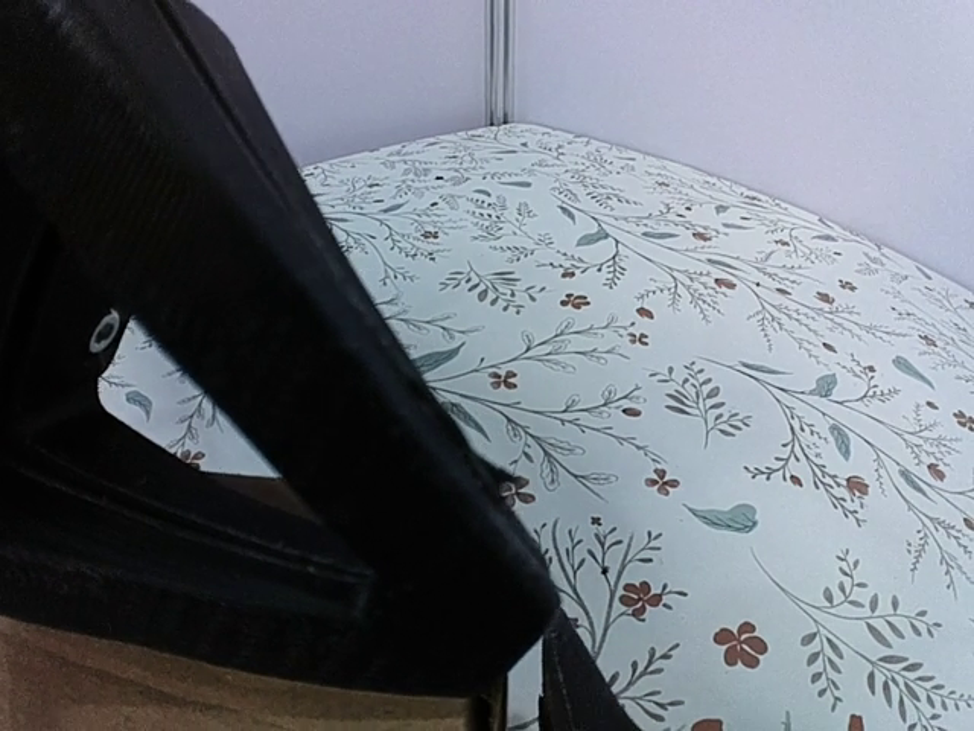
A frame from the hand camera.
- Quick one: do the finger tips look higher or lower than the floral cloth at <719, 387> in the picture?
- Lower.
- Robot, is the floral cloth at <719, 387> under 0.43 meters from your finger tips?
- Yes.
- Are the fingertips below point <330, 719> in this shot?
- No.
